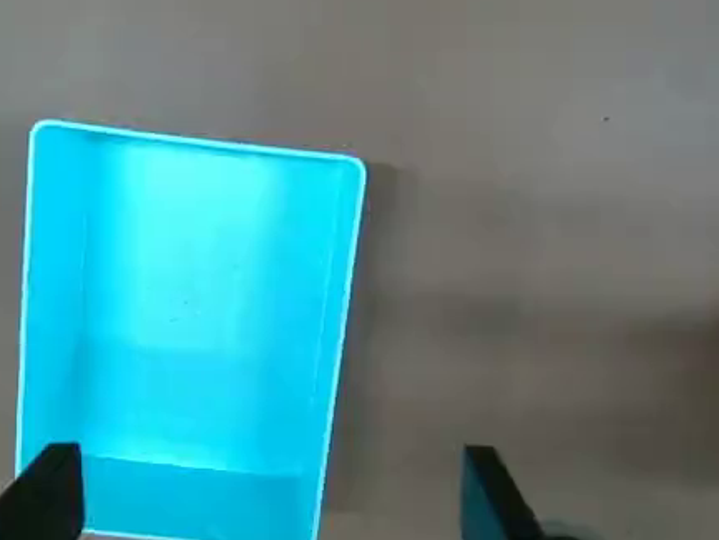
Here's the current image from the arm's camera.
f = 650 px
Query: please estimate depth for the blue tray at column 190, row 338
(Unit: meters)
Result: It's roughly 0.579 m from the lens.
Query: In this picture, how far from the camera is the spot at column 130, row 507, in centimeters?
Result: Roughly 53.7 cm from the viewpoint.
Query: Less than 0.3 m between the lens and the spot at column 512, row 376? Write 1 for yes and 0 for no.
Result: 0
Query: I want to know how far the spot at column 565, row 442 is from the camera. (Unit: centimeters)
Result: 63.2 cm, roughly.
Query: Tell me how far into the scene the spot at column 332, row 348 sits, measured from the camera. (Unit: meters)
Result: The spot at column 332, row 348 sits about 0.519 m away.
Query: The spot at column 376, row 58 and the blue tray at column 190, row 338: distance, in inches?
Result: Looks like 11.7 in.
